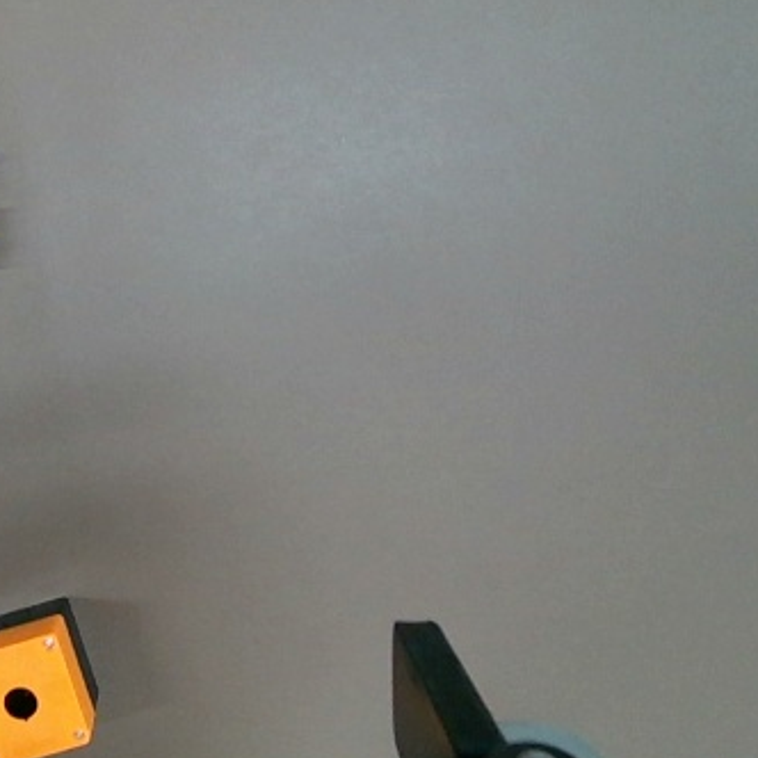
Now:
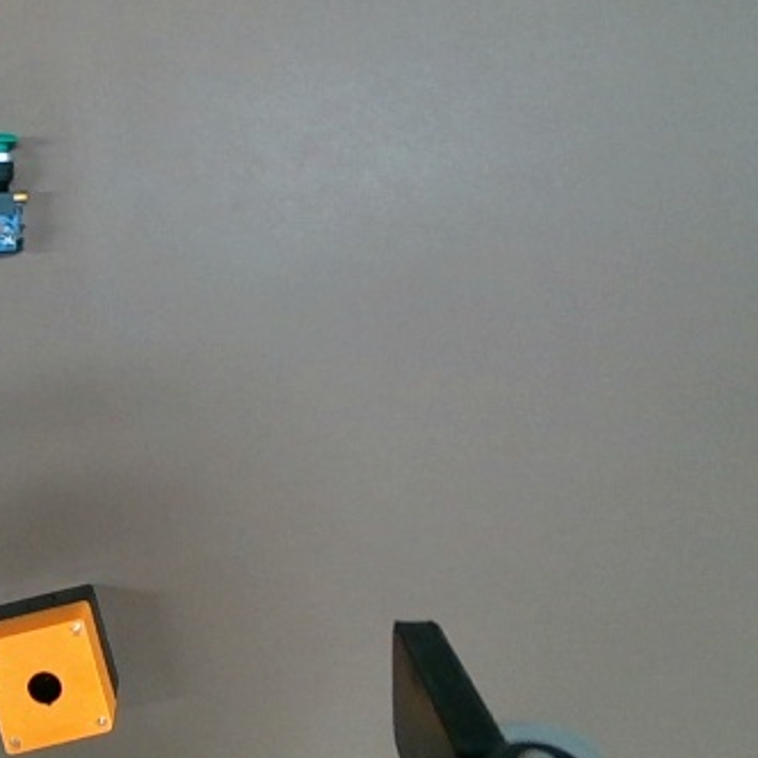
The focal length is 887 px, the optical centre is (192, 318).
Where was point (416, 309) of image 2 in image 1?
[377, 308]
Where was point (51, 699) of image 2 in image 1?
[27, 715]
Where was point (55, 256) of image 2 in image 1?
[14, 272]
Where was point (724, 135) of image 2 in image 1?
[678, 119]
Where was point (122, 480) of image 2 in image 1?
[91, 492]
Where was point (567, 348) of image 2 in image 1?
[530, 339]
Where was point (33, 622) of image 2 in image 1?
[7, 638]
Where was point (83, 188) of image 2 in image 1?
[38, 202]
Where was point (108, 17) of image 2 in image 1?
[54, 31]
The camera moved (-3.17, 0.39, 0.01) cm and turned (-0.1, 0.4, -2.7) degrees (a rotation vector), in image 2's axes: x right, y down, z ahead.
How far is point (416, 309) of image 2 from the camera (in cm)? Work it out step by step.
In image 1: (377, 308)
Lens distortion: small
With the camera's turn undone = (377, 308) rotated by (0.1, -0.4, 2.7) degrees = (371, 315)
Shift in x = 371 - 416 = -45 px
Pixels from centre = 371 - 192 = 179 px
Depth = (focal length * move right - pixels from centre * move ahead) / shift = (887 * (-3.17) - 179 * 0.01) / (-45) = (-2811.79 - 1.79) / (-45) = -2813.58 / (-45) = 62.5 cm
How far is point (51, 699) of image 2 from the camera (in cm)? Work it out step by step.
In image 1: (27, 715)
Lens distortion: small
With the camera's turn undone = (27, 715) rotated by (0.1, -0.4, 2.7) degrees = (2, 705)
Shift in x = 2 - 51 = -49 px
Pixels from centre = 2 - 192 = -190 px
Depth = (focal length * move right - pixels from centre * move ahead) / shift = (887 * (-3.17) - (-190) * 0.01) / (-49) = (-2811.79 - (-1.9)) / (-49) = -2809.89 / (-49) = 57.3 cm
